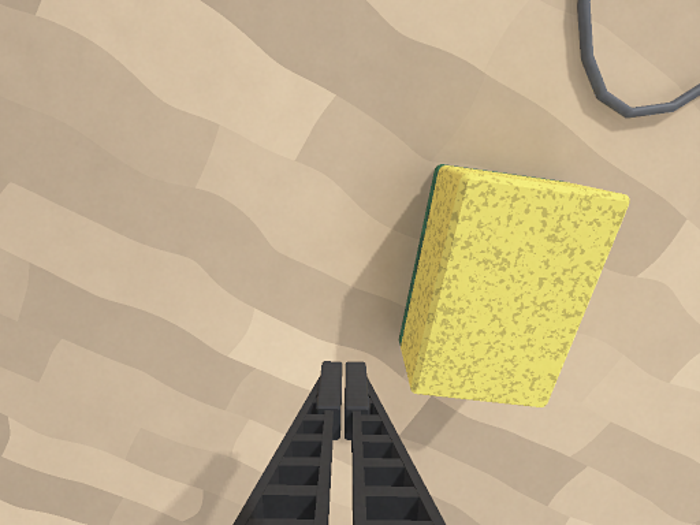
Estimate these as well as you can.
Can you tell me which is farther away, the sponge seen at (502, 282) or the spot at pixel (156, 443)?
The spot at pixel (156, 443) lies farther out.
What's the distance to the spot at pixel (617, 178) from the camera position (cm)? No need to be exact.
Depth: 15 cm.
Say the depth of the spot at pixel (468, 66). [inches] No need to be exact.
The spot at pixel (468, 66) sits about 5 in away.
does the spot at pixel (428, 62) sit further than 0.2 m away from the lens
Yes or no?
no
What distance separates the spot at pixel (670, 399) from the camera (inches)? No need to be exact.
8 in or so.
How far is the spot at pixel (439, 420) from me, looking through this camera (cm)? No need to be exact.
Close to 20 cm.
